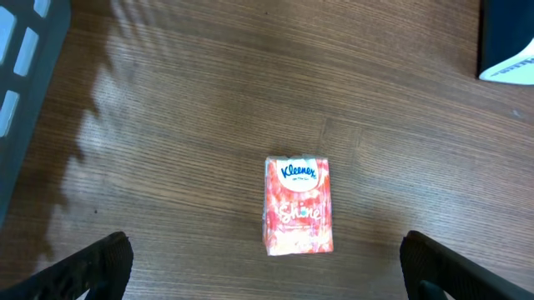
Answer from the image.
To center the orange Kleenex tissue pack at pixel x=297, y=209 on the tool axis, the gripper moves 23 millimetres to the right and 59 millimetres down.
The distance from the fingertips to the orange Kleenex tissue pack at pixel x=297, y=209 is 114 millimetres.
